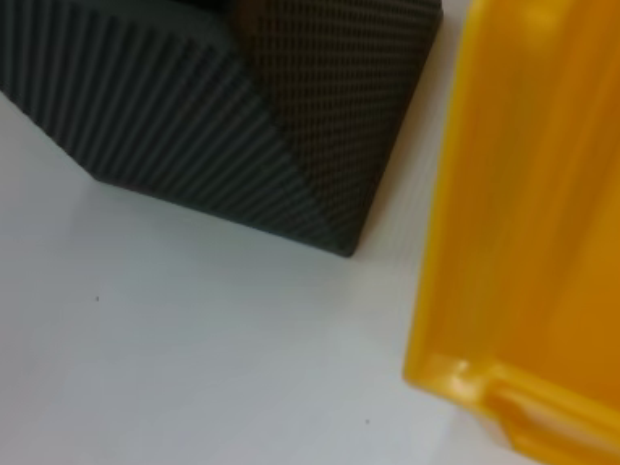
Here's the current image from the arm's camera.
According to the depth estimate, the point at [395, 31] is 20.8 centimetres from the camera.
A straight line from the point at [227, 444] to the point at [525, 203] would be 10.8 centimetres long.
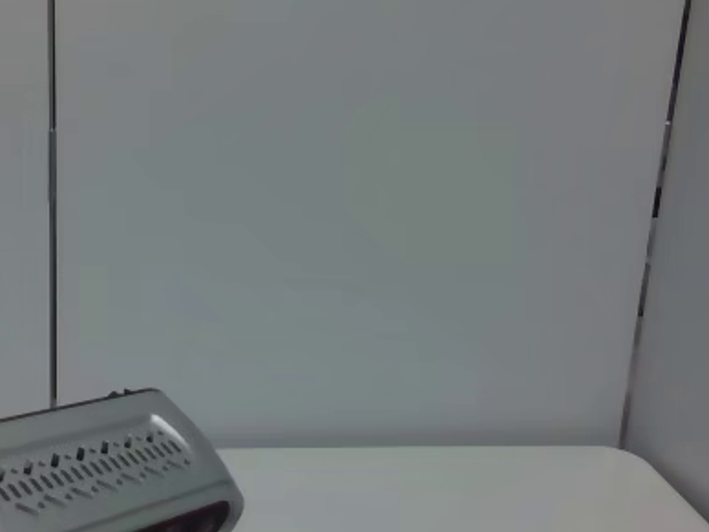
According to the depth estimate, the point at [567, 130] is 72.1 centimetres from the camera.
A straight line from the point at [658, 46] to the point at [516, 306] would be 19.0 centimetres long.
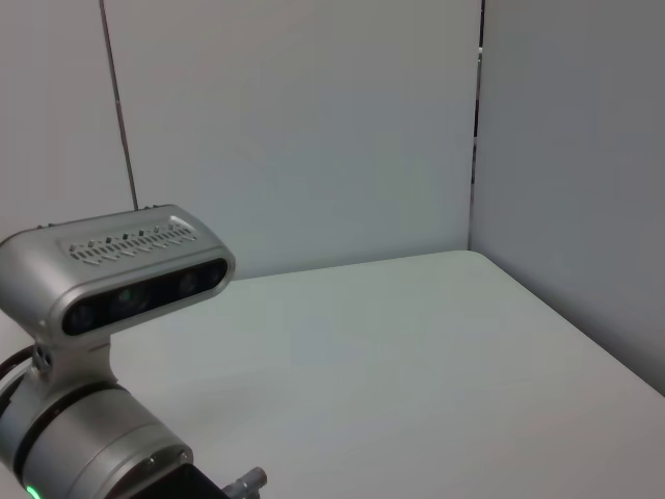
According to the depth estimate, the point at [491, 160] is 72.7 centimetres from the camera.
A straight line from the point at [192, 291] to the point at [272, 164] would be 46.8 centimetres long.
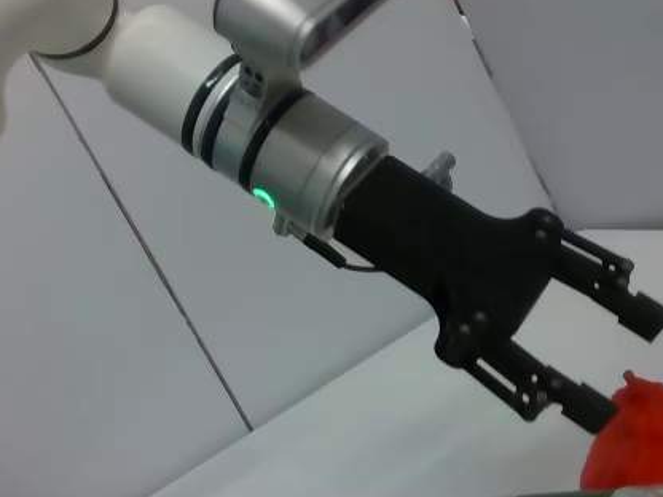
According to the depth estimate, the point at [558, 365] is 71.7 centimetres from the camera.
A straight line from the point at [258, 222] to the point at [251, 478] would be 24.8 centimetres long.
